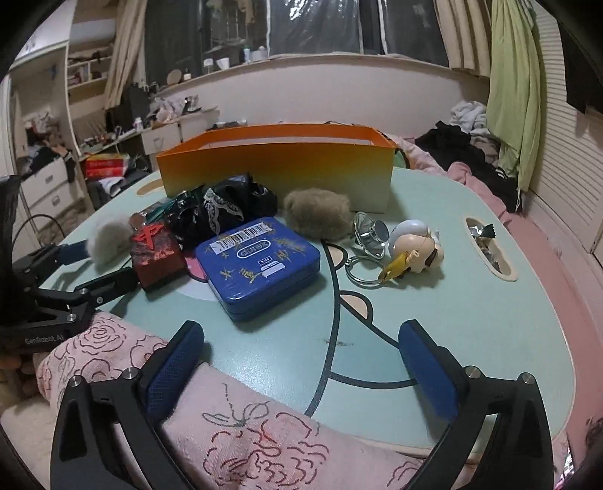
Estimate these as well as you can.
(1) To wedge a folded napkin into the gap between the brown fur puff and the white figure keychain, which side of the white figure keychain should it go against, from the camera's view: right or left?
Solution: Left
(2) A point one quarter of the way from the brown fur puff toward the white figure keychain lies on which side of the brown fur puff, right or left?
Solution: Right
